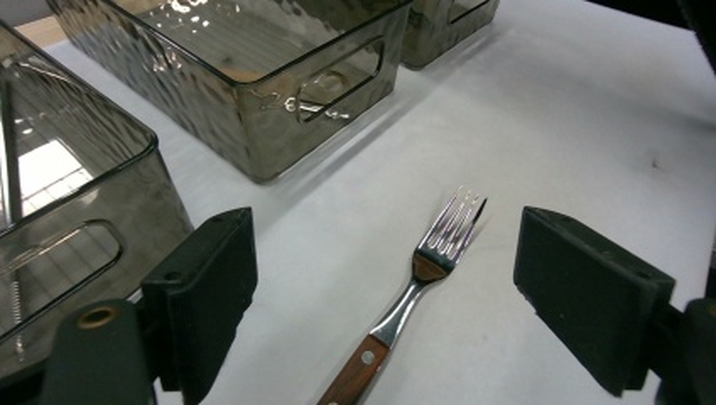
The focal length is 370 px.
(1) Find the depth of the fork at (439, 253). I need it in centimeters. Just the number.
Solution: 21.4
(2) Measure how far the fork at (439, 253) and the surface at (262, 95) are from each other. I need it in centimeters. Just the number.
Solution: 13.1
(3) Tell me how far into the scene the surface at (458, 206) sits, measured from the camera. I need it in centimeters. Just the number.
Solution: 23.9
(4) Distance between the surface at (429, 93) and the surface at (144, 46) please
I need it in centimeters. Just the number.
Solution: 21.2
